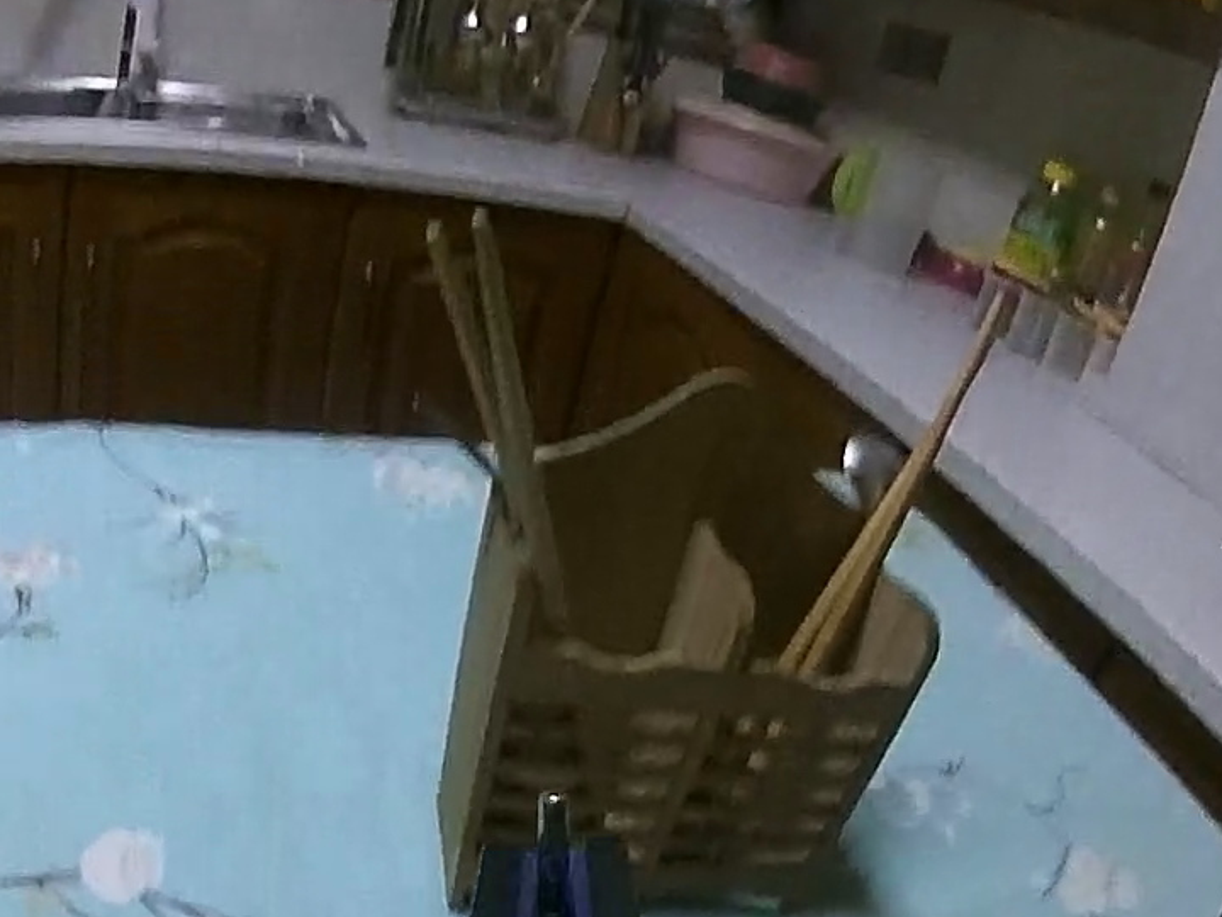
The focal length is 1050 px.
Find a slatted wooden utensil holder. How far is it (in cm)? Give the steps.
Position in the image: (727, 773)
Opposite edges: (685, 386), (688, 897)
Apparent size = sqrt((688 - 685)**2 + (897 - 386)**2) = 511 px
Real size ~ 18.4 cm
Depth = focal length * real size / apparent size = 1050 * 18.4 / 511 = 37.8 cm
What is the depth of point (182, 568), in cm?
49.0
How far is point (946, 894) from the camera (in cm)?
41.9
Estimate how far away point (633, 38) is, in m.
1.521
